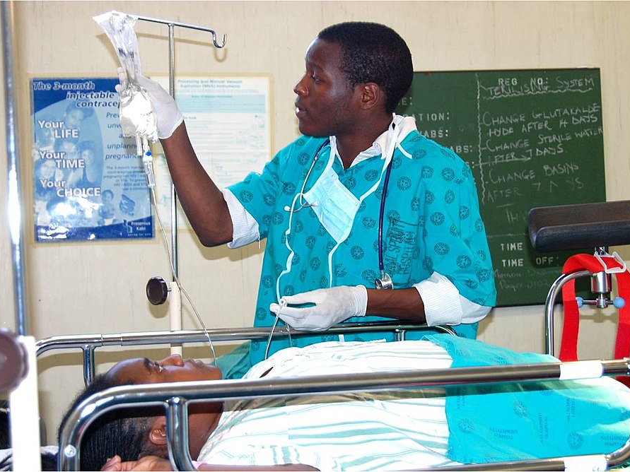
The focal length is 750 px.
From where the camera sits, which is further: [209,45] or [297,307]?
[209,45]

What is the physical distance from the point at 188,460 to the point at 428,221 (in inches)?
41.4

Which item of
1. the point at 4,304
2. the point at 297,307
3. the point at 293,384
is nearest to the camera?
the point at 293,384

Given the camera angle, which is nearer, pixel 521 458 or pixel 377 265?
pixel 521 458

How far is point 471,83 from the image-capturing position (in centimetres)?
365

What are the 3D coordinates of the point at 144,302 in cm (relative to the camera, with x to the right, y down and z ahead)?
(-78, 30, 346)

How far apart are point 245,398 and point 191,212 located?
40.1 inches

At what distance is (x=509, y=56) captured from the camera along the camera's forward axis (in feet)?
12.1

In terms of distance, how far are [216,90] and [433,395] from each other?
2.33 meters

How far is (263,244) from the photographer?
3498 mm

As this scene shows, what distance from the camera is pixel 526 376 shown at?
1.20 metres

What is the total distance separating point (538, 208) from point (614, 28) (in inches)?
91.0

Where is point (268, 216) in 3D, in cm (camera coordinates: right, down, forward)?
(-14, -6, 224)

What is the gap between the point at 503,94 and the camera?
3.68 meters

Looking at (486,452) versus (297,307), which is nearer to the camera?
(486,452)

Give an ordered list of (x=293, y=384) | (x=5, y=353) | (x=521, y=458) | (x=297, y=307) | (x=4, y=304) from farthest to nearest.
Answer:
(x=4, y=304), (x=297, y=307), (x=521, y=458), (x=293, y=384), (x=5, y=353)

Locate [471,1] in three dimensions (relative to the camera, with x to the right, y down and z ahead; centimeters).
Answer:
(76, -115, 367)

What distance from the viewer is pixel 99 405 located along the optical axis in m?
1.07

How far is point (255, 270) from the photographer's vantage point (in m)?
3.55

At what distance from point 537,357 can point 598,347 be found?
2400 millimetres

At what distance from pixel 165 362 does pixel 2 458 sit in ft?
1.89

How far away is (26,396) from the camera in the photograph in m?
0.83

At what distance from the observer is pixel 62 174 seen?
3.41 metres
